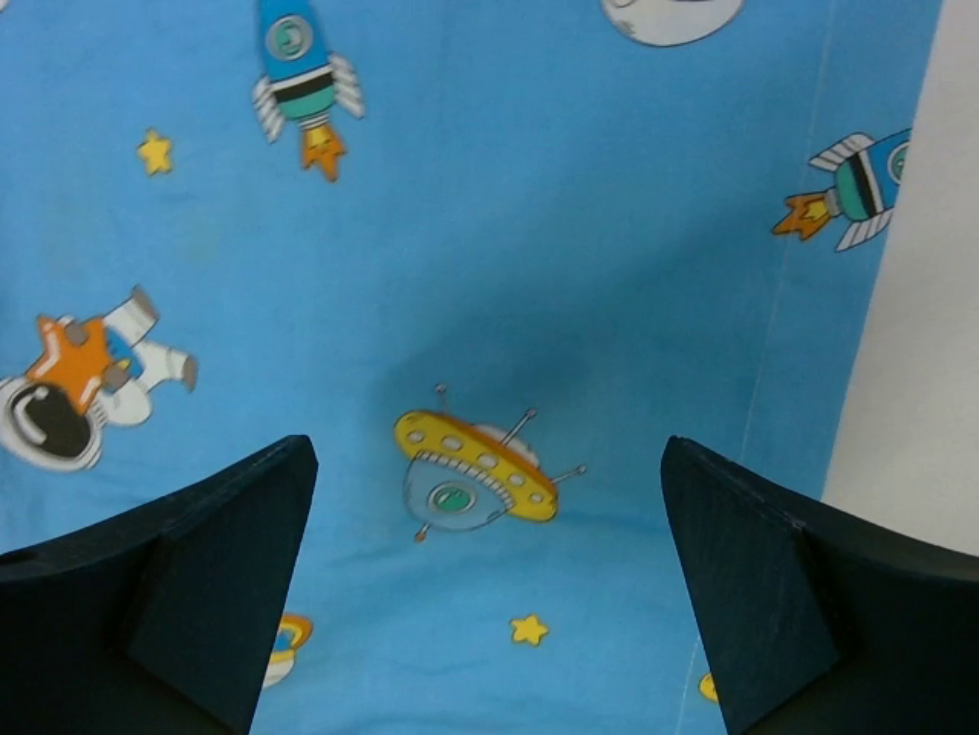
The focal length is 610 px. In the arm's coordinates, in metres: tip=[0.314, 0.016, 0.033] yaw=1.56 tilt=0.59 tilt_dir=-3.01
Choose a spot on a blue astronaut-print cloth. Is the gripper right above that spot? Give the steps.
Blue astronaut-print cloth: at (481, 245)
Going straight down, the gripper lands at: (495, 409)
Error right in the image ≈ -0.004 m
Error up in the image ≈ 0.047 m
Image right, in the arm's axes = (cos(yaw), sin(yaw)) = (cos(1.56), sin(1.56)) = (0.011, 1.000)
Image up, in the arm's axes = (-sin(yaw), cos(yaw)) = (-1.000, 0.011)
Move = error right · image right + error up · image up = -0.004 · (0.011, 1.000) + 0.047 · (-1.000, 0.011) = (-0.047, -0.003) m
Goal = tip + move = (0.314, 0.016) + (-0.047, -0.003) = (0.267, 0.013) m
Length of the move = √((-0.047)² + (-0.003)²) = 0.047 m
Lined up (within 0.02 m)? 0.047 ≥ 0.02, so no
